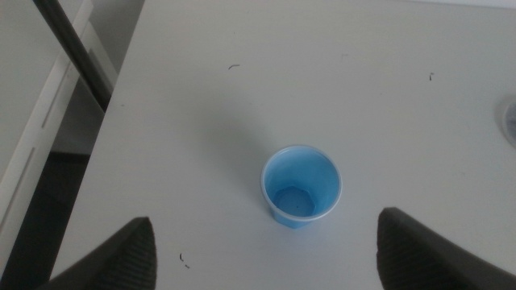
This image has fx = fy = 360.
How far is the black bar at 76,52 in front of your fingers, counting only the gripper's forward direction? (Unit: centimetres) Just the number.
30

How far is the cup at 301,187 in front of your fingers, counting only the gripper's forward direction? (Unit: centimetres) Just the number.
26

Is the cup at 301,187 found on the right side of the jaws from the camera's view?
yep

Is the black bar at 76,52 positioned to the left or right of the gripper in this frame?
left

